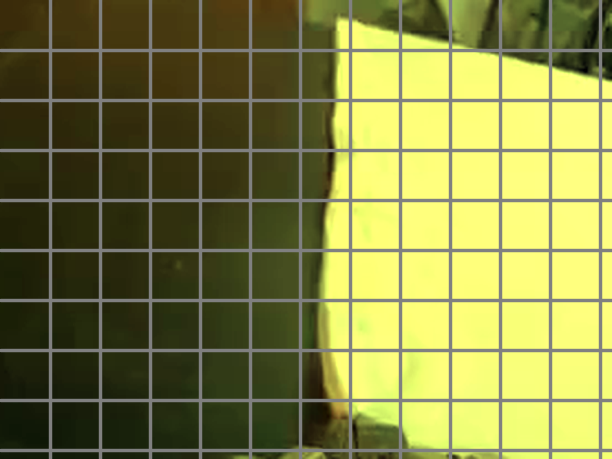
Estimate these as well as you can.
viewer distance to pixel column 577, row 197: 407 mm
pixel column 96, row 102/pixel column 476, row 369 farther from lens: Pixel column 96, row 102
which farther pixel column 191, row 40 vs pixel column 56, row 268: Pixel column 191, row 40
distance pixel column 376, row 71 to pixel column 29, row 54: 230 mm
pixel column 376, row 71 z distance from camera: 523 mm
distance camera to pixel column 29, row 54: 441 mm
